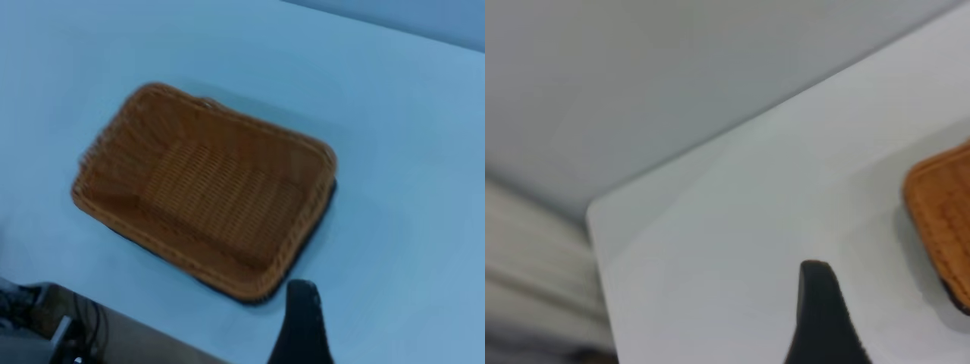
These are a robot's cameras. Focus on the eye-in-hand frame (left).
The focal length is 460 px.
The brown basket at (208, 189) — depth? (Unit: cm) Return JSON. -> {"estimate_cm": 65.1}
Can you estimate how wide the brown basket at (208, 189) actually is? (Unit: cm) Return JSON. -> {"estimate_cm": 19.7}
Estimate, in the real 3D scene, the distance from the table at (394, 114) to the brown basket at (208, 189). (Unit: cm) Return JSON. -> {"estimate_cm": 29.0}
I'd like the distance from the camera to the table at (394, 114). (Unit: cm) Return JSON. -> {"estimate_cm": 67.2}
